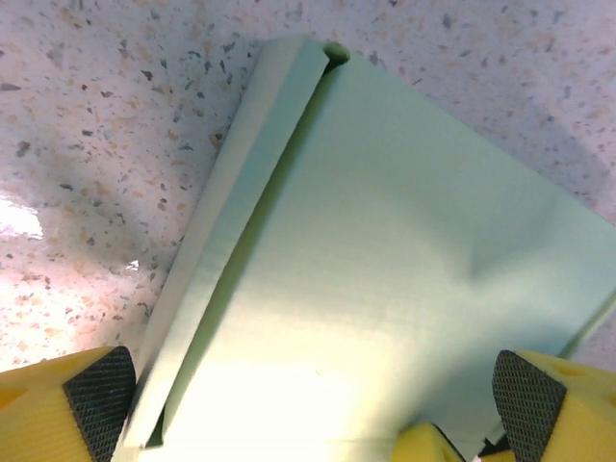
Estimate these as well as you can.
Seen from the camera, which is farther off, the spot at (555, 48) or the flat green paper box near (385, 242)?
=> spot at (555, 48)
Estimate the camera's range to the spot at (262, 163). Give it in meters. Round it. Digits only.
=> 0.08
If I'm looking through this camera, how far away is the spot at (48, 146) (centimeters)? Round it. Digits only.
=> 9
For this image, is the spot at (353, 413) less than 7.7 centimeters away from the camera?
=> No.
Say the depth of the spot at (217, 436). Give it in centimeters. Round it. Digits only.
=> 10
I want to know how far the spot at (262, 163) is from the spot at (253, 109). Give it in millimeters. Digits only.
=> 17
